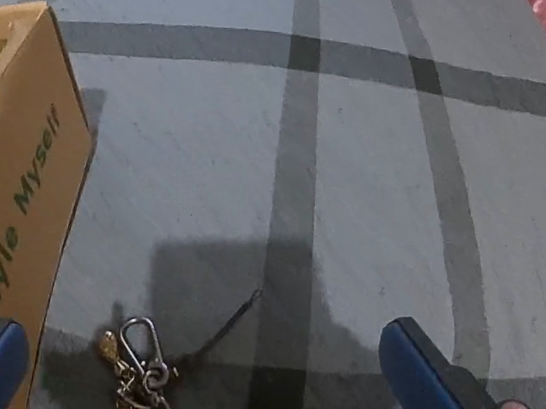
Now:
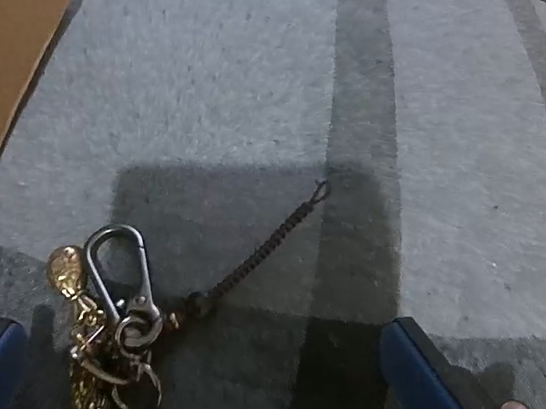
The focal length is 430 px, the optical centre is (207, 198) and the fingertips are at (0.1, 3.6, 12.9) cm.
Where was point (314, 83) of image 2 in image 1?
[258, 218]
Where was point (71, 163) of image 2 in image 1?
[103, 277]
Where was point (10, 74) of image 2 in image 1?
[59, 220]
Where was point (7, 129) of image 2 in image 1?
[59, 256]
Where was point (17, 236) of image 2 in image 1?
[73, 324]
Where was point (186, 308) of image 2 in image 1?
[182, 363]
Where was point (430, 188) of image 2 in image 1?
[335, 283]
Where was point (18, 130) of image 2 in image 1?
[65, 256]
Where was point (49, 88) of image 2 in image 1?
[81, 224]
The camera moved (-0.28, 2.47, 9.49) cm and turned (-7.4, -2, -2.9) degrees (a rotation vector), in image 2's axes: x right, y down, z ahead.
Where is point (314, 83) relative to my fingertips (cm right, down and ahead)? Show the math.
Match in image 1: (258, 218)
Lens distortion: too large to triangulate
Depth by eye ≈ 16.7 cm
Right of the camera ≈ 4.4 cm
Down from the camera ≈ -4.7 cm
From the fingertips = (right, down, depth) − fingertips = (4.4, -4.7, 16.7) − (0.1, 3.6, 12.9) = (4.3, -8.3, 3.8) cm
Between the fingers? no
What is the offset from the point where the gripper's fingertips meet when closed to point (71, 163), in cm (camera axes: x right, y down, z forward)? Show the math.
Match in image 1: (103, 277)
Lens distortion: too large to triangulate
Depth by eye ≈ 15.2 cm
Right of the camera ≈ -5.0 cm
Down from the camera ≈ -1.3 cm
From the fingertips = (right, down, depth) − fingertips = (-5.0, -1.3, 15.2) − (0.1, 3.6, 12.9) = (-5.1, -4.9, 2.3) cm
Between the fingers? no
